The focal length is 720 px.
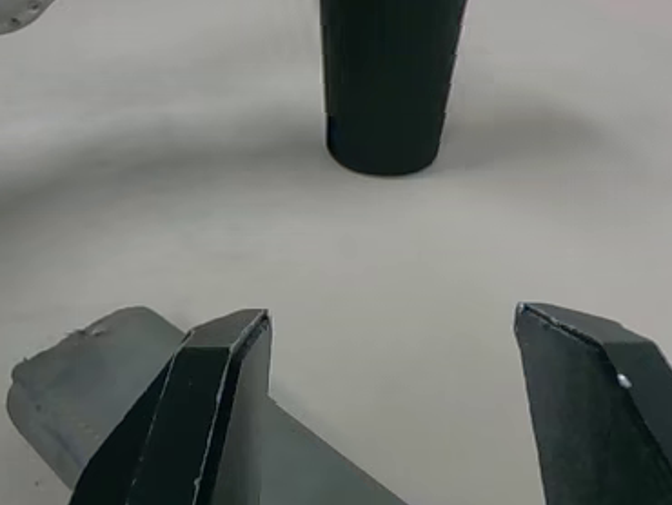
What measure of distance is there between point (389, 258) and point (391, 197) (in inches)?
1.70

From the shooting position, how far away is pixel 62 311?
0.256m

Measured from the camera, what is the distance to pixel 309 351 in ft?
0.804

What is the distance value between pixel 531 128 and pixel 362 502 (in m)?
0.258

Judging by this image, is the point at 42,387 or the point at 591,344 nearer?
the point at 591,344

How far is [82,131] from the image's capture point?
0.353 m

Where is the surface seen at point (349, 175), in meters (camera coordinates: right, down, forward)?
(0.006, -0.036, 0.334)

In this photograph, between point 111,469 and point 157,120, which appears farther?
point 157,120

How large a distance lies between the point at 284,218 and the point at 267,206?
0.038 feet

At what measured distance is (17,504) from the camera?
195mm

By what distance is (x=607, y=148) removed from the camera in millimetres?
362

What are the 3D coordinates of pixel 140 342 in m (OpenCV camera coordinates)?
(-0.057, 0.026, 0.206)

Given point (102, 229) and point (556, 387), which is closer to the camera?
point (556, 387)

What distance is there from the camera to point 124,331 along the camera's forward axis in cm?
20.9

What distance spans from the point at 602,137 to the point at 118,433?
346mm

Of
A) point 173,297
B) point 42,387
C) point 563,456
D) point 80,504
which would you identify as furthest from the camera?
point 173,297

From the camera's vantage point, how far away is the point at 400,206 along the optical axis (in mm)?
317

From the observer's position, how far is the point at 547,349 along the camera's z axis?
9.3 cm

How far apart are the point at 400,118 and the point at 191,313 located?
12.9 centimetres

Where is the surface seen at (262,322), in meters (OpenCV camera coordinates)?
(-0.010, 0.010, 0.098)

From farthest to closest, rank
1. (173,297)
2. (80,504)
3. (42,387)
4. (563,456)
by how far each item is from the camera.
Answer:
1. (173,297)
2. (42,387)
3. (563,456)
4. (80,504)

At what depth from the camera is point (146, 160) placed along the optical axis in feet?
1.098
